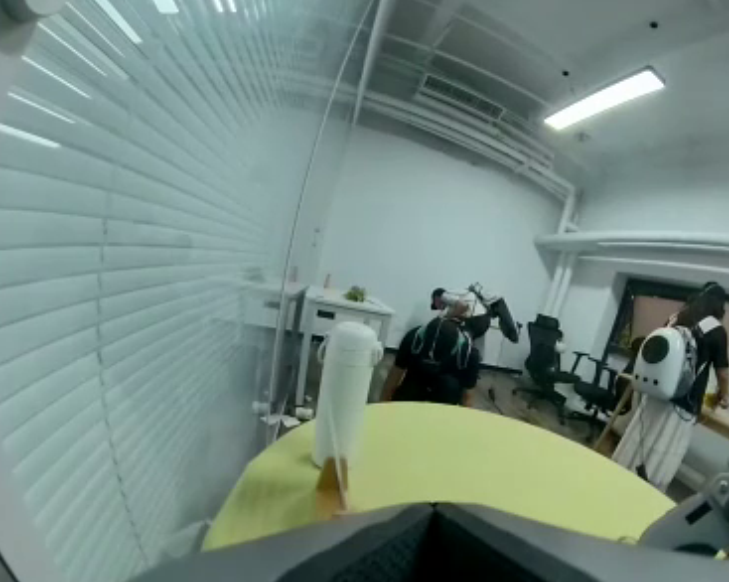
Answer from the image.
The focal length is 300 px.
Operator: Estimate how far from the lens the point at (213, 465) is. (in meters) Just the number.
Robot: 0.58
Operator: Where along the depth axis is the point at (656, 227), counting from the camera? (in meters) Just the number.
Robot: 2.15
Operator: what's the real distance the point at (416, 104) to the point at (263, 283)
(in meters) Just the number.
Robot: 2.86
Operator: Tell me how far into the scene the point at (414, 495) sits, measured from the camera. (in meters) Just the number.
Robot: 0.34
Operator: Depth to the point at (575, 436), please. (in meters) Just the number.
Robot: 2.07
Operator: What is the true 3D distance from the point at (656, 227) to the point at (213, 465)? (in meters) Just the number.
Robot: 3.69
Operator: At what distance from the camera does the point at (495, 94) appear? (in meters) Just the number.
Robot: 2.80
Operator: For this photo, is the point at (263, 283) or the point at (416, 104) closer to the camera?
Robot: point at (263, 283)
